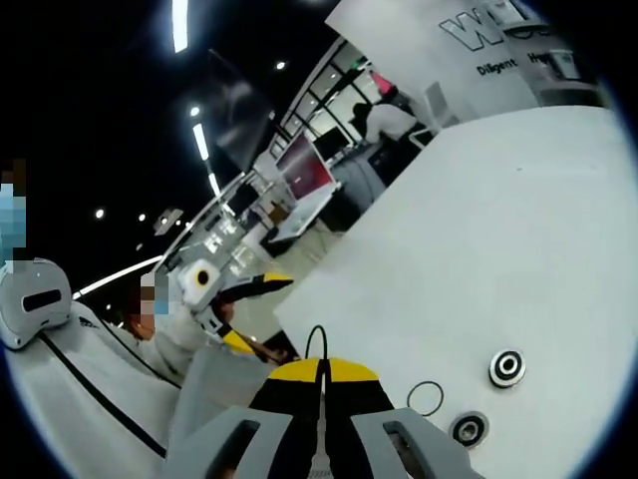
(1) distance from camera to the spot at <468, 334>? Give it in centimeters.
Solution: 19
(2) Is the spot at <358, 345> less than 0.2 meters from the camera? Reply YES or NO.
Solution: NO.
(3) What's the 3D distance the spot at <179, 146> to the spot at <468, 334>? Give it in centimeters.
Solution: 395
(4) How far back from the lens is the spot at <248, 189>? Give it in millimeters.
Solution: 3553
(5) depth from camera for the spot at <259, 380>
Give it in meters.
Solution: 0.27
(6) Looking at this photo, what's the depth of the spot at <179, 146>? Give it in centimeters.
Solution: 256
